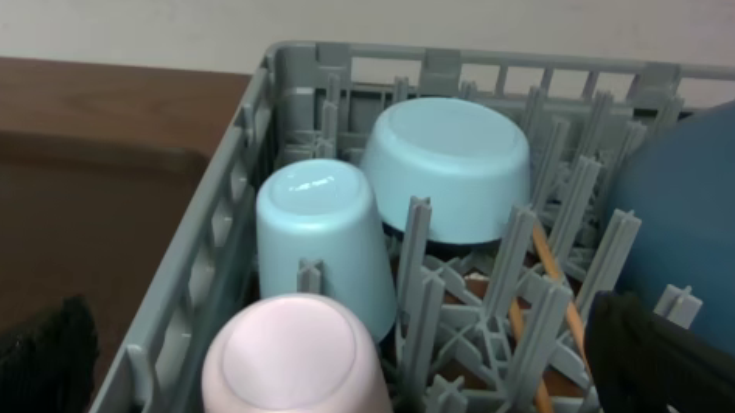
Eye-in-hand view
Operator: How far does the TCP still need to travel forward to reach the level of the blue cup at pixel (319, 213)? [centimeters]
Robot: 12.1 cm
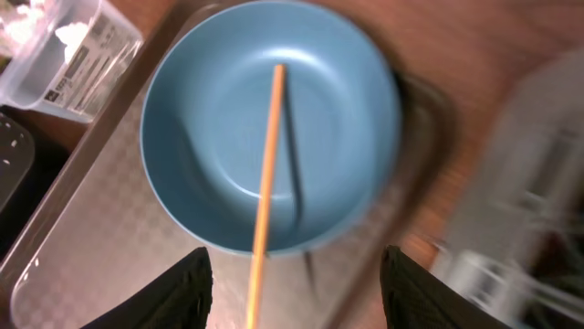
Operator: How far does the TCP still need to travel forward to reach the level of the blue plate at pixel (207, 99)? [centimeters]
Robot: 20.5 cm
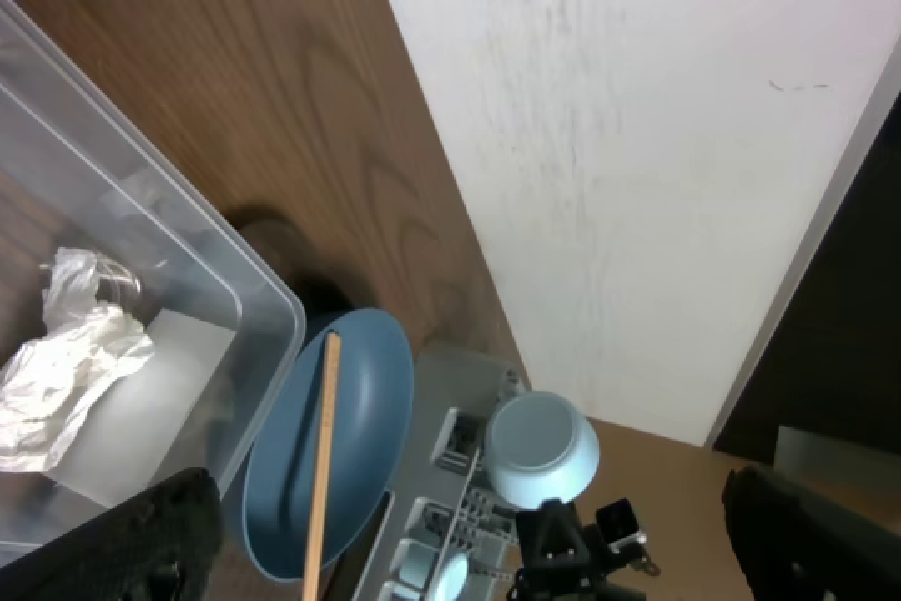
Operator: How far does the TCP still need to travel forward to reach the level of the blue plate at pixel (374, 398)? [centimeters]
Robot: 32.8 cm
